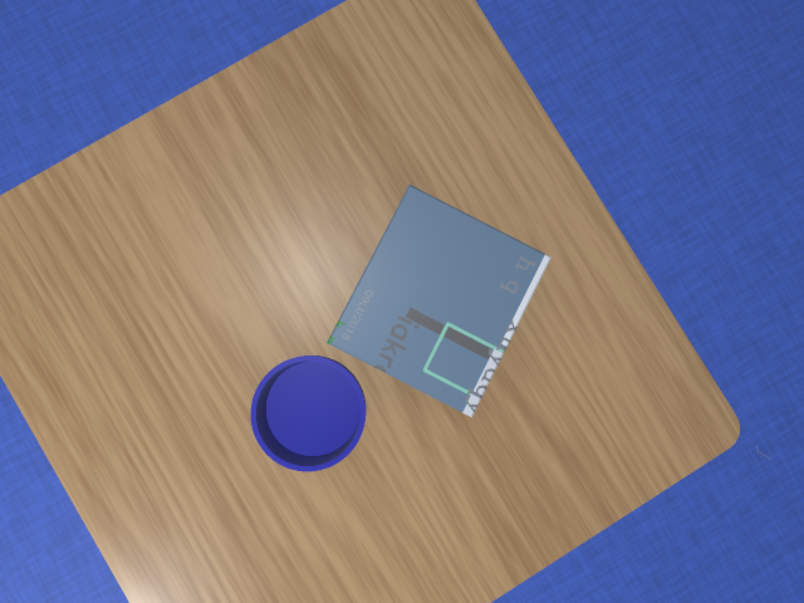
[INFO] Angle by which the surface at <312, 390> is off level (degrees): 0
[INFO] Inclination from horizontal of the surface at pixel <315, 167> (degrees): 0
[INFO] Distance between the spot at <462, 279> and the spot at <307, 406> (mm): 97
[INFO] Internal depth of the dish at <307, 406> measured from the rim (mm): 16
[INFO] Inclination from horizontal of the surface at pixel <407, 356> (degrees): 0
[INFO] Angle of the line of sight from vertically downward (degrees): 4
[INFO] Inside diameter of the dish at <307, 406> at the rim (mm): 48
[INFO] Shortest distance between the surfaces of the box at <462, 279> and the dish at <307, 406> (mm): 6
